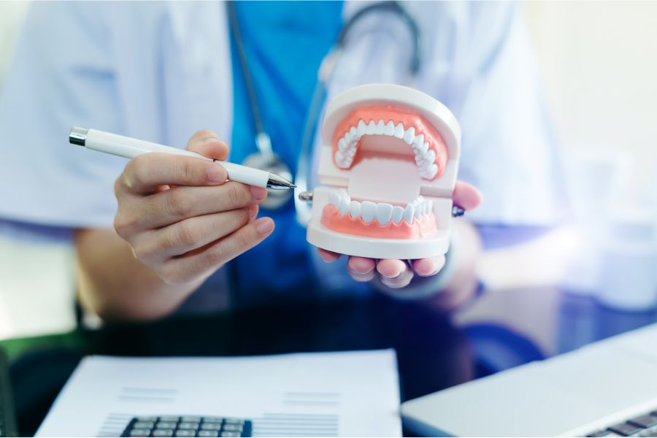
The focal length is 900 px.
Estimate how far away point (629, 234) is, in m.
0.794
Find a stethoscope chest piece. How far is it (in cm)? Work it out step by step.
Position in the image: (274, 168)
Edge pixels: (258, 151), (282, 205)
Span in pixels = sqrt((282 - 258)**2 + (205 - 151)**2) = 59 px
Actual span ~ 4.6 cm
Distance = focal length * actual span / span in pixels = 900 * 4.6 / 59 = 70.2 cm
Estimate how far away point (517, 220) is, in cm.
79.0
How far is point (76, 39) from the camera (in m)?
0.728
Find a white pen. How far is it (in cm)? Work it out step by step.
Position in the image: (147, 147)
Edge pixels: (68, 134), (294, 187)
Span in pixels = sqrt((294 - 68)**2 + (187 - 134)**2) = 232 px
Actual span ~ 13.4 cm
Distance = focal length * actual span / span in pixels = 900 * 13.4 / 232 = 52.0 cm
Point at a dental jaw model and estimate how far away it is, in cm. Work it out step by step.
Position in the image: (385, 174)
Edge pixels: (374, 258), (398, 85)
Span in pixels = sqrt((398 - 374)**2 + (258 - 85)**2) = 175 px
Actual span ~ 10.1 cm
Distance = focal length * actual span / span in pixels = 900 * 10.1 / 175 = 51.9 cm
